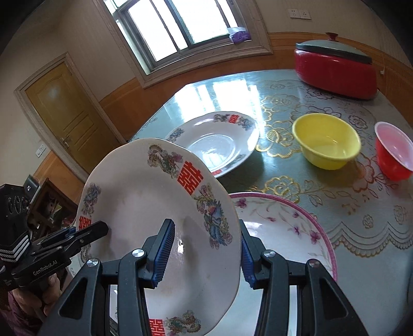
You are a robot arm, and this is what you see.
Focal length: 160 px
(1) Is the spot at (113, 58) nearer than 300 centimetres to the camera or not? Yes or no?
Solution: Yes
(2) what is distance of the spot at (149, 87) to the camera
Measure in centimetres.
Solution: 149.1 centimetres
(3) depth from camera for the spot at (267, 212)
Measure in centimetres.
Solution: 17.0 centimetres
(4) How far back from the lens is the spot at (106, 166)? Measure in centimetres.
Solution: 15.7 centimetres
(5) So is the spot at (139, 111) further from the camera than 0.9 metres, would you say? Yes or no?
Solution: Yes
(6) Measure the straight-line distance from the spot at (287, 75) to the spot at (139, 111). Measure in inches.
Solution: 73.6 inches
